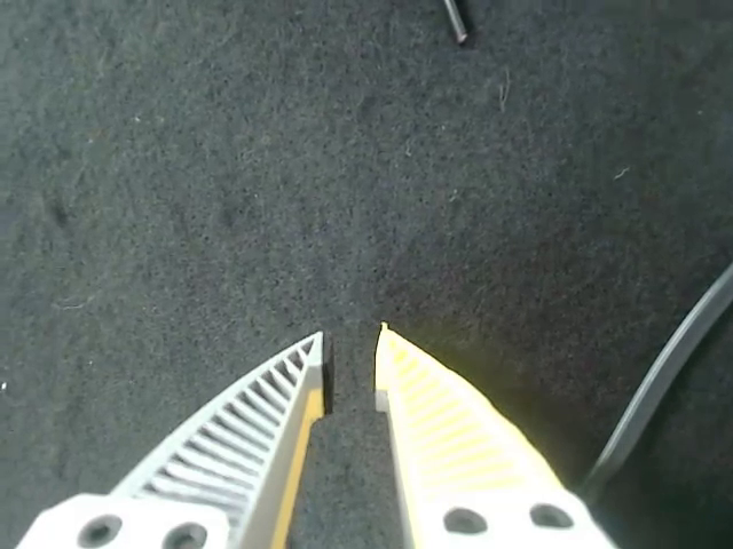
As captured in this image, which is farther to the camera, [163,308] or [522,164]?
[163,308]

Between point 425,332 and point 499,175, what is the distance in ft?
0.143

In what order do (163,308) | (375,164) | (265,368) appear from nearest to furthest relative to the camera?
(265,368) < (375,164) < (163,308)

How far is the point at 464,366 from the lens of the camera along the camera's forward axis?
0.131 m

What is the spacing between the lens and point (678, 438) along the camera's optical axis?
116 mm

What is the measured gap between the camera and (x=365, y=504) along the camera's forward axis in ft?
0.454

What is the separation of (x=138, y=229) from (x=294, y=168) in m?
0.055

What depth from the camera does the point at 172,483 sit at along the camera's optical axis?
0.081m

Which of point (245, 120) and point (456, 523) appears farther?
point (245, 120)

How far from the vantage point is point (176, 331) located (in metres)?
0.158

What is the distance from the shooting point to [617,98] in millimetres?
121

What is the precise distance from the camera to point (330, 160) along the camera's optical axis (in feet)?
0.470

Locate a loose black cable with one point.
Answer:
(659, 390)

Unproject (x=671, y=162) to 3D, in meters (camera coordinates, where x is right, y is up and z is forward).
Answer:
(0.071, 0.024, 0.118)

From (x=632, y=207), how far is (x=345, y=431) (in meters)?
0.090

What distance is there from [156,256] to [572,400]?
12.3 cm

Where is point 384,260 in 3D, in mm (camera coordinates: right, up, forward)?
(8, 2, 138)

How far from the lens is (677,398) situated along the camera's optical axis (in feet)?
0.382
